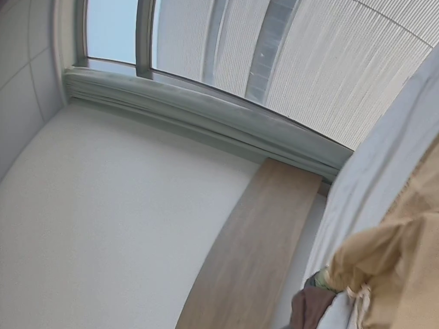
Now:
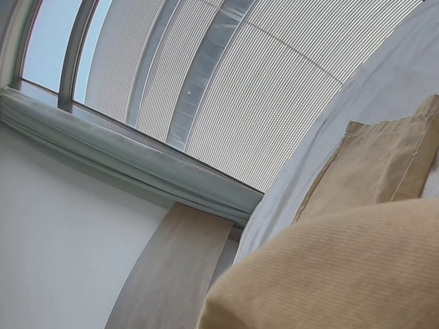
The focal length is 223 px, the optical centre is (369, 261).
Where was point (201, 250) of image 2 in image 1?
[292, 202]
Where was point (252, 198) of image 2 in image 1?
[339, 154]
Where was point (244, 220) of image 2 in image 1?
[332, 176]
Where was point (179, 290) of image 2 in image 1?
[271, 238]
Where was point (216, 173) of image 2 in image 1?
[306, 130]
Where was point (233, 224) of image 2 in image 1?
[322, 179]
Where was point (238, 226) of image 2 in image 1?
[327, 181]
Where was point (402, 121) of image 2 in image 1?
out of view
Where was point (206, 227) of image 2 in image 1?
[296, 181]
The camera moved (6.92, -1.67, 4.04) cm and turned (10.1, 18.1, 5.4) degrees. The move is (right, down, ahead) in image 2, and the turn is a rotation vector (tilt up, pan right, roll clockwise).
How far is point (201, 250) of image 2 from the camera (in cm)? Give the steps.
Match in image 1: (292, 202)
Lens distortion: too large to triangulate
Estimated depth ≈ 104.4 cm
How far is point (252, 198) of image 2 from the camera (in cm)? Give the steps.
Match in image 1: (339, 154)
Lens distortion: too large to triangulate
Estimated depth ≈ 120.7 cm
